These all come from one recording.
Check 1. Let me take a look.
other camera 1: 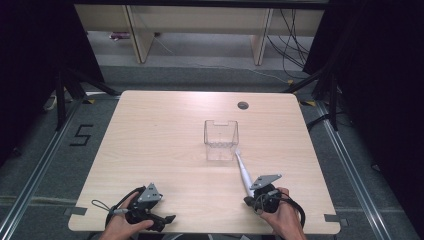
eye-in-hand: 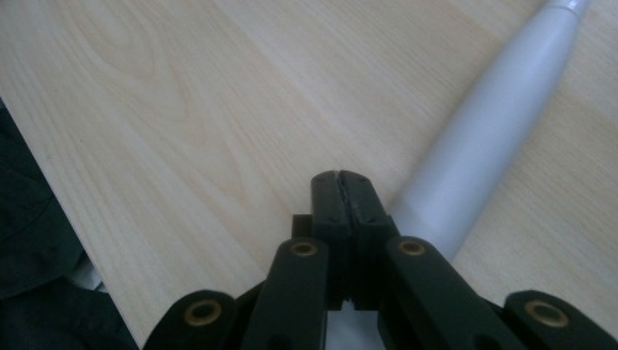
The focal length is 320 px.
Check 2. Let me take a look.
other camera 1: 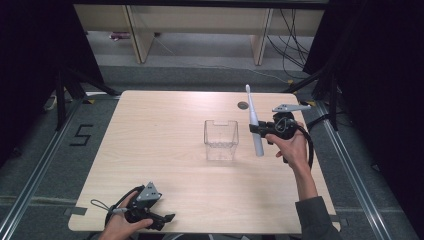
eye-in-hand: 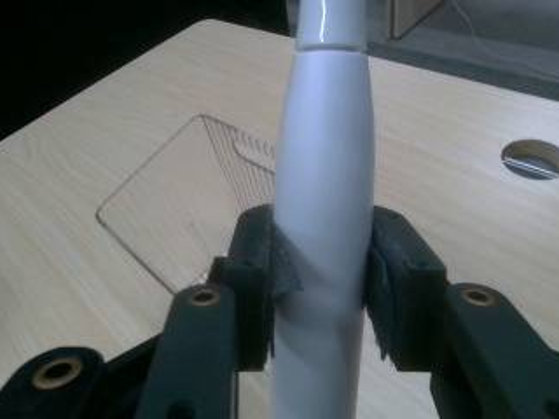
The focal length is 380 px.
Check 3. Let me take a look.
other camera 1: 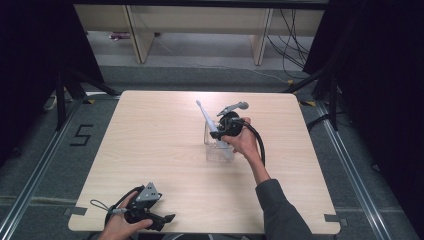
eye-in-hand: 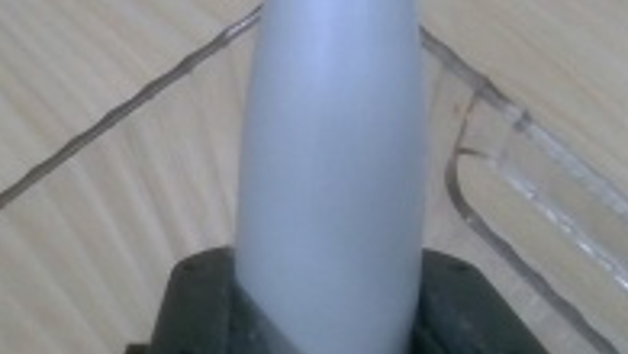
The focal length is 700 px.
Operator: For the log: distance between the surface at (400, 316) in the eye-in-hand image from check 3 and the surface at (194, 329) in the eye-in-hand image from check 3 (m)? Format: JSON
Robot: {"estimate_m": 0.026}
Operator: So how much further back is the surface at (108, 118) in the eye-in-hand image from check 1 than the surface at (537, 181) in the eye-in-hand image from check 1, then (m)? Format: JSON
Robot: {"estimate_m": 0.024}
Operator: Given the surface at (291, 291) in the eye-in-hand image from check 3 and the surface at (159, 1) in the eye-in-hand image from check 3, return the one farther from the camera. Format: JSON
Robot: {"estimate": "surface at (159, 1) in the eye-in-hand image from check 3"}
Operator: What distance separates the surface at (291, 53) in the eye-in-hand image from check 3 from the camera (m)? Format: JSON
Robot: {"estimate_m": 0.084}
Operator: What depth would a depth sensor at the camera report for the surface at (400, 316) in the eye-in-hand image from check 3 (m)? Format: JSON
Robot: {"estimate_m": 0.087}
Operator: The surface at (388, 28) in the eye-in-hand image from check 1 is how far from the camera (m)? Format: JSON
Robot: {"estimate_m": 0.146}
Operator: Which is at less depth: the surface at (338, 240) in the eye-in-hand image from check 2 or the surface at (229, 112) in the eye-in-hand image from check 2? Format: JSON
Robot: {"estimate": "surface at (338, 240) in the eye-in-hand image from check 2"}
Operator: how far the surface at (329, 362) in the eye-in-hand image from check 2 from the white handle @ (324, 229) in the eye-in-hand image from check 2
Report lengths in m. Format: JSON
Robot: {"estimate_m": 0.032}
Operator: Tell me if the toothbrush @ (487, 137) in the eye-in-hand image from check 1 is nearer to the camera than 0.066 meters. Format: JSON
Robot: {"estimate": false}
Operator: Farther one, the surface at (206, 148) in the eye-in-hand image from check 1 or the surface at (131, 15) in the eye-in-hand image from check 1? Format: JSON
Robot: {"estimate": "surface at (131, 15) in the eye-in-hand image from check 1"}
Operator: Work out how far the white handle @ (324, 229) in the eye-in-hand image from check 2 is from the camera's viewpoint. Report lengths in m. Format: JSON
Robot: {"estimate_m": 0.084}
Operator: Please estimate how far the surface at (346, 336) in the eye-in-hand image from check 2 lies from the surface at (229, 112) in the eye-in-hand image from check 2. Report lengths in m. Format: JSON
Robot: {"estimate_m": 0.388}
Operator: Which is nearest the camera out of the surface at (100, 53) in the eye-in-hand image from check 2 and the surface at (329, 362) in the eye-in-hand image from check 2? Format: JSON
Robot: {"estimate": "surface at (329, 362) in the eye-in-hand image from check 2"}
